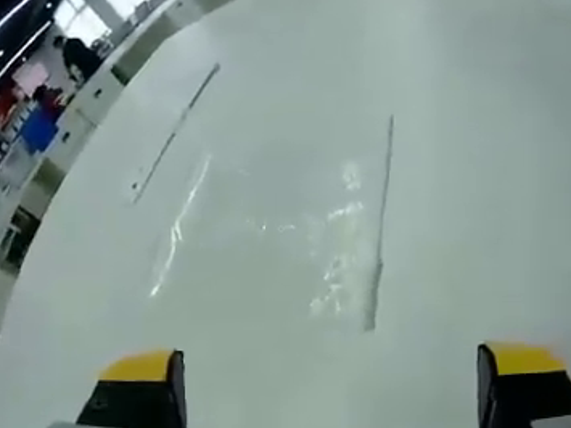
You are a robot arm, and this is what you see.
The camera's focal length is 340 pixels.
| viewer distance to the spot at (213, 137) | 17 in |
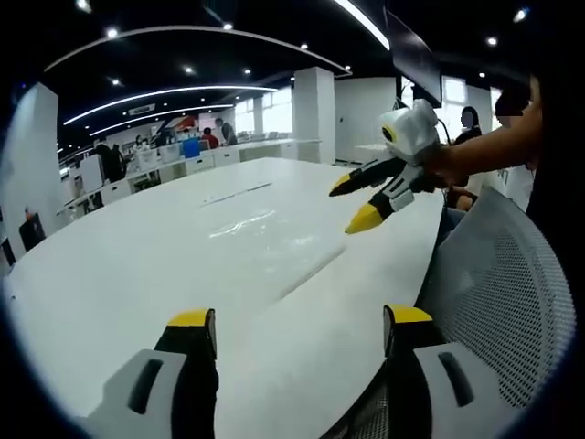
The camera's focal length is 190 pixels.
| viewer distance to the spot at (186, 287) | 10 in |
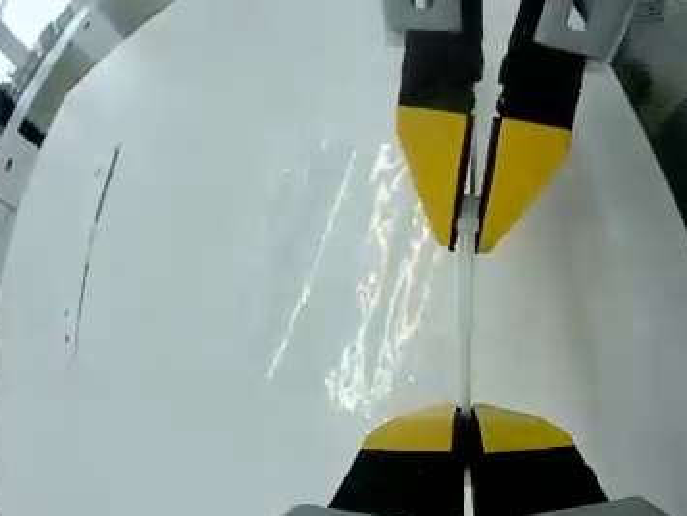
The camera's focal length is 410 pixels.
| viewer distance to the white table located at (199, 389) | 12 in |
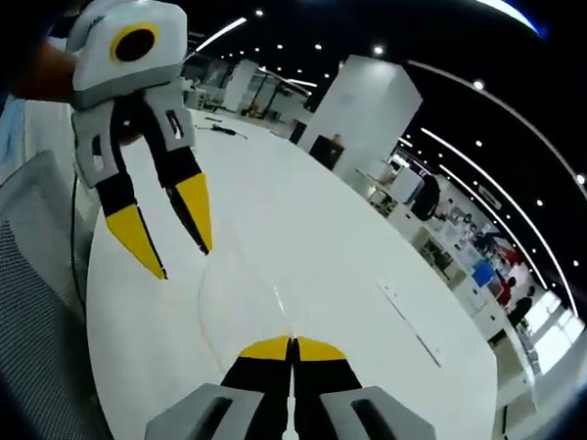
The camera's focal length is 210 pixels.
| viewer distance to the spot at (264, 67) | 176 in |
